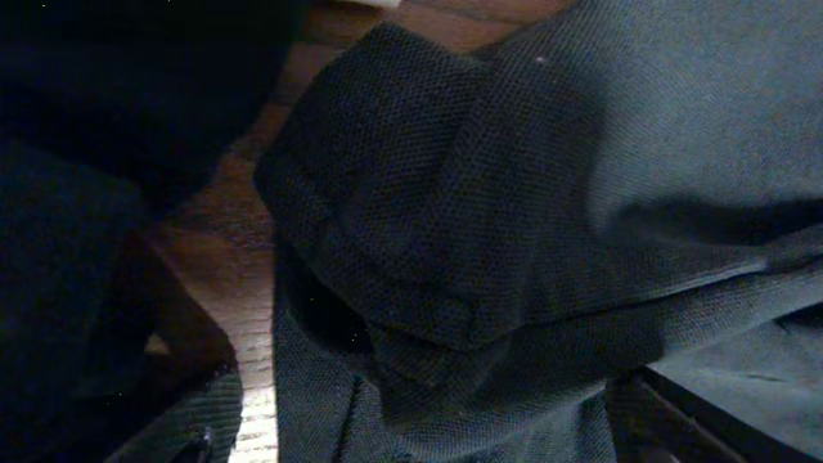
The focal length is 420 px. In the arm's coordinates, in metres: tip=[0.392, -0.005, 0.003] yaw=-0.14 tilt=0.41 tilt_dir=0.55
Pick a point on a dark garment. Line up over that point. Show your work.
Dark garment: pixel (544, 199)
Where the gripper would land: (410, 379)
Error right in the image ≈ 0.015 m
Error up in the image ≈ 0.045 m
Image right, in the arm's axes = (cos(yaw), sin(yaw)) = (cos(-0.14), sin(-0.14)) = (0.990, -0.140)
Image up, in the arm's axes = (-sin(yaw), cos(yaw)) = (0.140, 0.990)
Move = error right × image right + error up × image up = 0.015 × (0.990, -0.140) + 0.045 × (0.140, 0.990) = (0.021, 0.042) m
Goal = tip + move = (0.392, -0.005) + (0.021, 0.042) = (0.413, 0.037) m
Distance to move = √(0.021² + 0.042²) = 0.047 m
Lined up already (within 0.02 m)? 0.047 ≥ 0.02, so no
